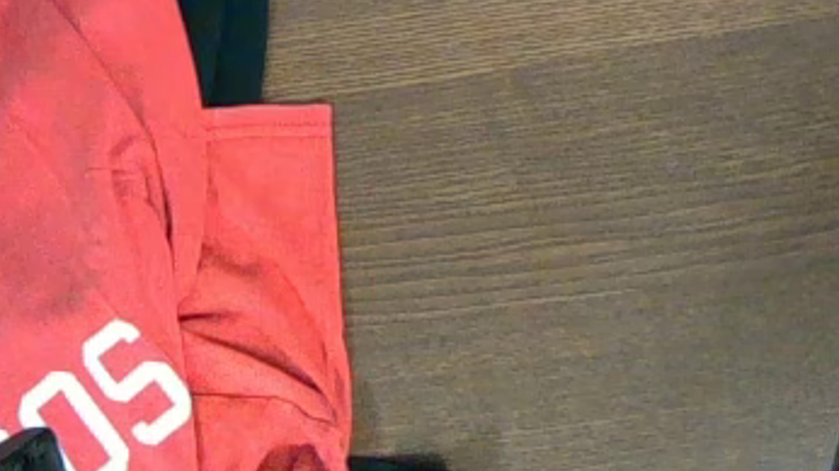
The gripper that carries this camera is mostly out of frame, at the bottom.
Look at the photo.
sideways offset of the red cloth near (30, 246) from fingertips = Left: 18 centimetres
TCP approach offset of the red cloth near (30, 246) = 21 centimetres
